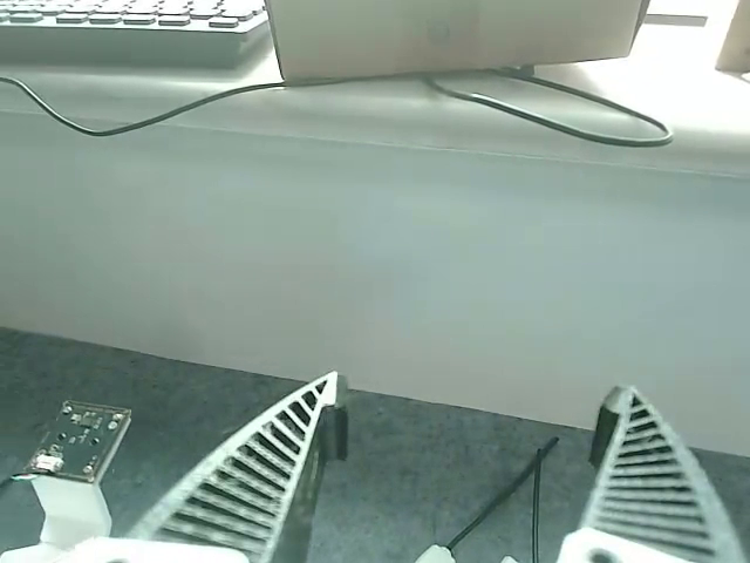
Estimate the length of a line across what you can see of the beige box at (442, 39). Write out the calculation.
True size ≈ 17.1 cm
Endpoints: (274, 39), (633, 39)
Size in pixels = 633 − 274 = 359 px
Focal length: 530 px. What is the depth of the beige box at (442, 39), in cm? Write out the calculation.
Depth = focal length × true size / size in pixels = 530 × 17.1 / 359 = 25.2 cm
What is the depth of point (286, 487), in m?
0.091
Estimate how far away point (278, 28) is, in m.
0.256
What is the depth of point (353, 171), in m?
0.325
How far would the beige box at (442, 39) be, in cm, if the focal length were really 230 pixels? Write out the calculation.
Depth = focal length × true size / size in pixels = 230 × 17.1 / 359 = 11.0 cm
